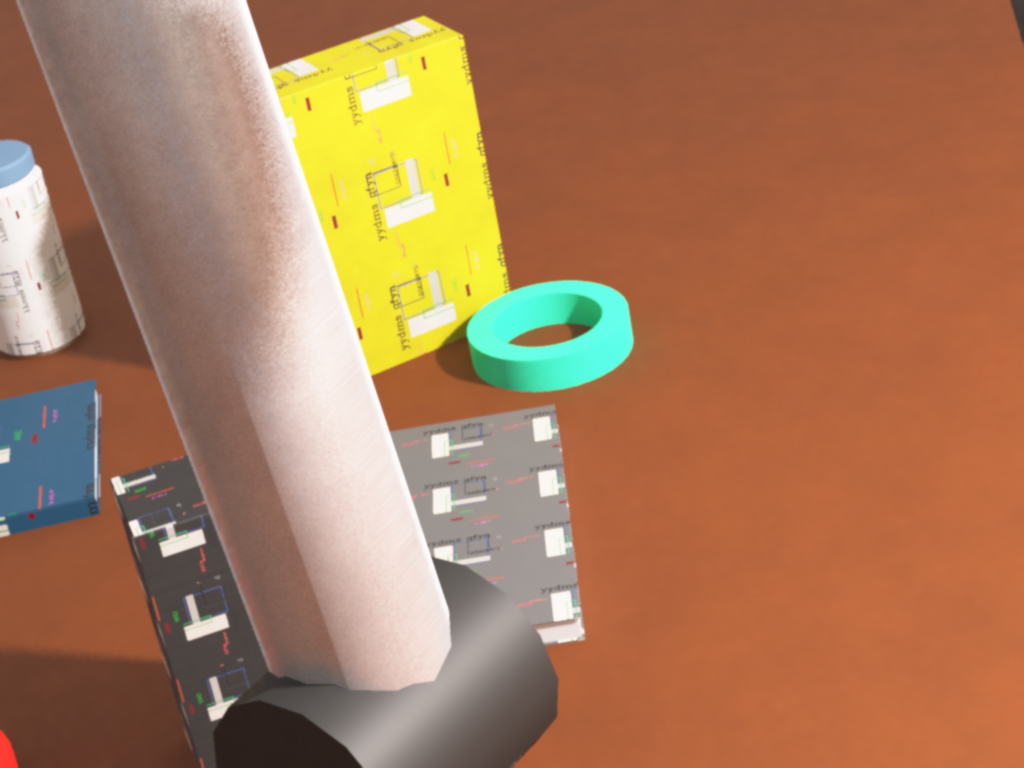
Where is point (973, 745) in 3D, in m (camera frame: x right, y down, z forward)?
(0.227, 0.178, 1.085)

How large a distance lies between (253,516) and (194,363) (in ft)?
0.220

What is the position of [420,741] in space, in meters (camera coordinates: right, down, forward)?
(-0.036, 0.142, 0.874)

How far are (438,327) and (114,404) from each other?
23.4 centimetres

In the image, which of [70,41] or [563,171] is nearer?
[70,41]

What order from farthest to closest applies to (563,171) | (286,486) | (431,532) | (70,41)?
(563,171)
(431,532)
(286,486)
(70,41)

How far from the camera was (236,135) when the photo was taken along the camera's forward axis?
78.9cm

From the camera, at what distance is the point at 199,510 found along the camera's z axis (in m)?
1.074

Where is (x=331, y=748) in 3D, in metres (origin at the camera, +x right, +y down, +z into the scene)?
(-0.071, 0.142, 0.861)

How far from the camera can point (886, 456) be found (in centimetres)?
132.4

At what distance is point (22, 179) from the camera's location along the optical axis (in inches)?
61.89

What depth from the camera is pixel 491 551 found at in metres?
1.276

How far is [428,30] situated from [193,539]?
0.516 metres

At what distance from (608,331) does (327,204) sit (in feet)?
0.670

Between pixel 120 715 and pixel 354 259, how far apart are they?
0.386 metres

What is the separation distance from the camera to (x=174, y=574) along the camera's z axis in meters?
1.078

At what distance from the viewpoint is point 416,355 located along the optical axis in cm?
153.0

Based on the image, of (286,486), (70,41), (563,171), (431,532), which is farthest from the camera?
(563,171)

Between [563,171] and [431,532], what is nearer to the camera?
[431,532]

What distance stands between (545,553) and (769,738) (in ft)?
0.670

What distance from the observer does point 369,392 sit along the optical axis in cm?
85.9

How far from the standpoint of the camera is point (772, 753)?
1105mm

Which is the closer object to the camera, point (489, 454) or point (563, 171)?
point (489, 454)
